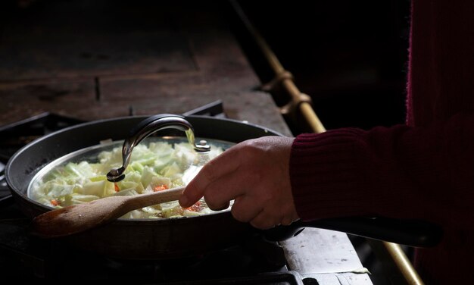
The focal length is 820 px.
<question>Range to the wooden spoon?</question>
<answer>Seen from the camera, the wooden spoon lies at a depth of 79.7 cm.</answer>
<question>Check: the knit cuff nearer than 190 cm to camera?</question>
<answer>yes</answer>
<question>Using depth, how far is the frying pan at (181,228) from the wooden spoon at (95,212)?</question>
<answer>The distance separating the frying pan at (181,228) and the wooden spoon at (95,212) is roughly 8.4 cm.</answer>
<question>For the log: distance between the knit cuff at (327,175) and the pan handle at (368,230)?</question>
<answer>Measured in 3D, the distance from the knit cuff at (327,175) to the pan handle at (368,230) is 6.4 cm.</answer>
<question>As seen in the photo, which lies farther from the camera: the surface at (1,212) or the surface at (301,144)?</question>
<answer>Comparing how far the surface at (1,212) and the surface at (301,144) are from the camera, the farther is the surface at (1,212).</answer>
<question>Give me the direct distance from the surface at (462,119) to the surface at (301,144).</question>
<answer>Measured in 3D, the distance from the surface at (462,119) to the surface at (301,144) is 15.2 cm.</answer>
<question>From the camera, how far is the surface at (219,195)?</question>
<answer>By my estimate, the surface at (219,195) is 79.6 cm from the camera.</answer>
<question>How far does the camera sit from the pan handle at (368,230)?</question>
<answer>The pan handle at (368,230) appears at a camera distance of 77.3 cm.</answer>
